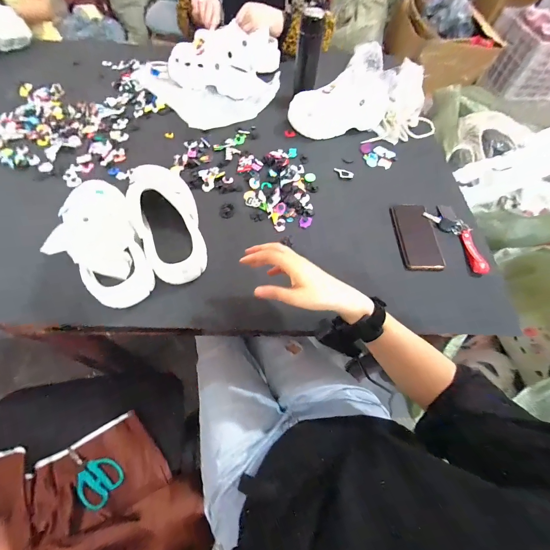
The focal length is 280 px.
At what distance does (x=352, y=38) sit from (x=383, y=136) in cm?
190.5

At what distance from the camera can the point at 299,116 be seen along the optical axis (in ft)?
2.257

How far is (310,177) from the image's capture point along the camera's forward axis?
2.047 feet

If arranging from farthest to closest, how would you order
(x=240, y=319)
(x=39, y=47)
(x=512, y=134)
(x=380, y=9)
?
(x=380, y=9) > (x=39, y=47) > (x=512, y=134) > (x=240, y=319)

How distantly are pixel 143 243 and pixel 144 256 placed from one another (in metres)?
0.022

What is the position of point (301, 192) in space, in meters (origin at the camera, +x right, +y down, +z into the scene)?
(0.057, -0.178, 0.597)

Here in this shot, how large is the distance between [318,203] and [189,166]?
31.0 cm

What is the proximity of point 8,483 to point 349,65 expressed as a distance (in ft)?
4.452

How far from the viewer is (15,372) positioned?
1126 millimetres

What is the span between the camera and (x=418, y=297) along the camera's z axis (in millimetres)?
665

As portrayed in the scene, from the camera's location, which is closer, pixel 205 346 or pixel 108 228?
pixel 108 228

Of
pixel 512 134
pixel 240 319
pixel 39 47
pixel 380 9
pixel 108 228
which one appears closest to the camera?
pixel 108 228

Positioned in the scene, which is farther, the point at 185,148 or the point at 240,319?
the point at 185,148

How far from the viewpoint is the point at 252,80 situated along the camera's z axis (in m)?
0.766

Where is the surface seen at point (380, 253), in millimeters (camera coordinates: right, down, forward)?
(274, -55, 712)

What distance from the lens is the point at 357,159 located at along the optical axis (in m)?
0.679

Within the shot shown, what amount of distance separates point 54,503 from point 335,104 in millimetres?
1077

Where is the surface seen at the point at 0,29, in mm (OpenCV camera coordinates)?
(-807, -722, 812)

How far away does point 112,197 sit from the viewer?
45.7 cm

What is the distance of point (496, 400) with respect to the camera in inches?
12.99

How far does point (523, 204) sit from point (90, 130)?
4.256ft

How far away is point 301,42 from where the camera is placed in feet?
2.238

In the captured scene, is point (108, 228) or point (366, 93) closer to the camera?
point (108, 228)
